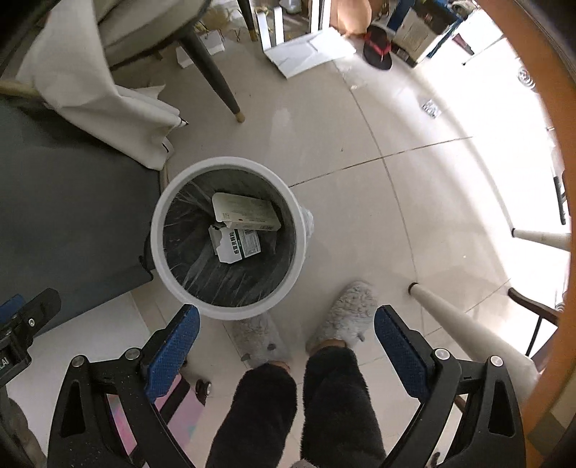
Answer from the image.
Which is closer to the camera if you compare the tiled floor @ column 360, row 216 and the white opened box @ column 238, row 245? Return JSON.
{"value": "white opened box"}

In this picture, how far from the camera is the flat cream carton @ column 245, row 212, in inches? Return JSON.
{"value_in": 16.4}

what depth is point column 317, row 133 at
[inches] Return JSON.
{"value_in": 20.8}

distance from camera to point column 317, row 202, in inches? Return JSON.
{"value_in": 21.8}

